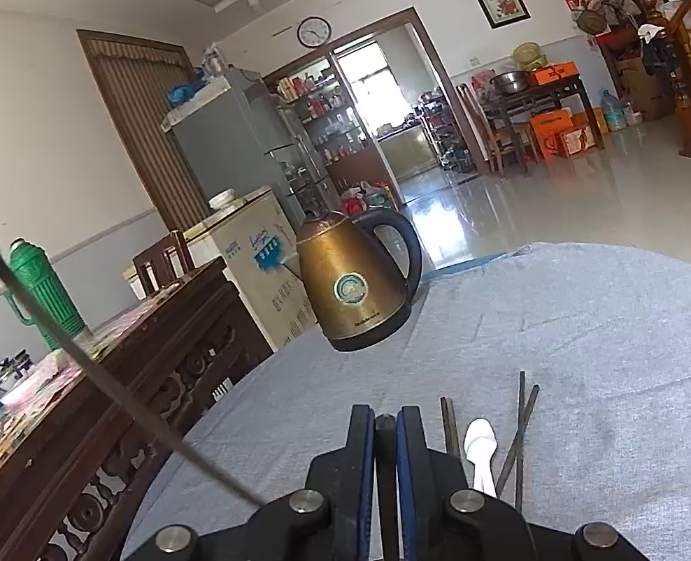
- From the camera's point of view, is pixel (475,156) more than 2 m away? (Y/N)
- Y.
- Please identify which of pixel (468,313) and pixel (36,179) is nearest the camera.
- Pixel (468,313).
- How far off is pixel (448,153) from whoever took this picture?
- 4.74 m.
